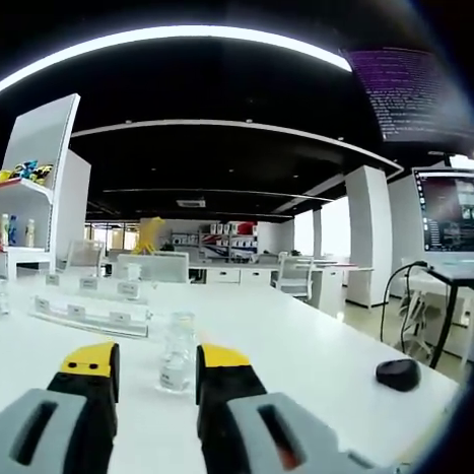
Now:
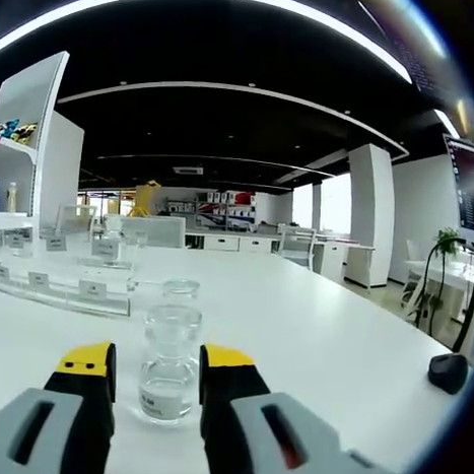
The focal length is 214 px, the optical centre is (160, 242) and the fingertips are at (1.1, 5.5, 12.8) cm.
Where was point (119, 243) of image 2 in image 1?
[139, 285]
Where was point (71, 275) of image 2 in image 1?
[98, 307]
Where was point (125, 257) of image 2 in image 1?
[141, 294]
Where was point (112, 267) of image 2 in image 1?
[131, 302]
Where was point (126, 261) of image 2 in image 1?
[141, 297]
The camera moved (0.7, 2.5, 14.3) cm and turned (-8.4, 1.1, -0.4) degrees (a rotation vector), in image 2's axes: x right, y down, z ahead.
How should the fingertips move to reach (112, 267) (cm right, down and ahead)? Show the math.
Same point in image 1: (131, 302)
Lens distortion: too large to triangulate
Depth ≈ 35.0 cm
Right of the camera = (x − centre x) × depth / focal length = (112 − 160) × 35.0 / 214 = -7.9 cm
Down from the camera = (y − centre y) × depth / focal length = (267 − 242) × 35.0 / 214 = 4.1 cm
Offset = (right, down, depth) − fingertips = (-7.9, 4.1, 35.0) − (1.1, 5.5, 12.8) = (-9.0, -1.4, 22.2) cm
Between the fingers? no
